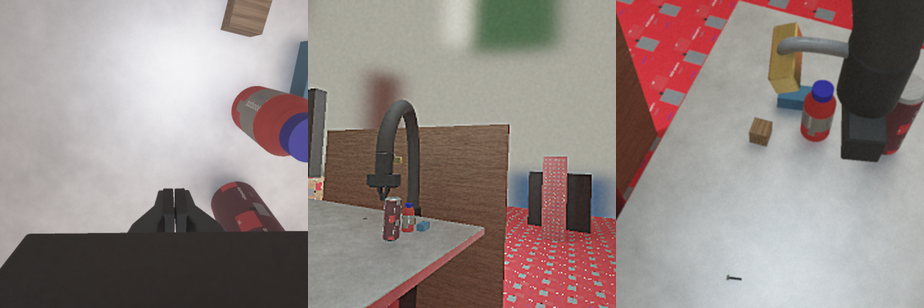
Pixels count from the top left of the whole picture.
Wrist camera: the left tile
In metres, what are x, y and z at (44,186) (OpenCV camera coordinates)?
(-0.116, 0.034, 0.277)

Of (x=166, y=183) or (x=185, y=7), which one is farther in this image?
(x=166, y=183)

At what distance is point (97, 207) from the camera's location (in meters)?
0.286

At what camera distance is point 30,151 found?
26.3 centimetres

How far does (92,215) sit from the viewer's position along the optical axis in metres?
0.289

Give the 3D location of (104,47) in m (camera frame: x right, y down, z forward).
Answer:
(-0.044, -0.095, 0.227)

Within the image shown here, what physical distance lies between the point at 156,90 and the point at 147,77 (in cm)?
1.5

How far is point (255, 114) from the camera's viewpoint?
18.6 centimetres

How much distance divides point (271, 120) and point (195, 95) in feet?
0.290

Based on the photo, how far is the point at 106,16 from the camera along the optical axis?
218mm

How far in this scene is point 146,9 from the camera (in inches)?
8.50

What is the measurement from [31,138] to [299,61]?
10.44 inches

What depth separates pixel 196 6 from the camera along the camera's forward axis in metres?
0.214

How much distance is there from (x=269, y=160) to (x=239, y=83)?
0.090 meters

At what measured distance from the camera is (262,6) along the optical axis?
18.9 centimetres

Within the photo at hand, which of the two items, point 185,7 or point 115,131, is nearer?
point 185,7

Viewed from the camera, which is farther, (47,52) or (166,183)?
(166,183)
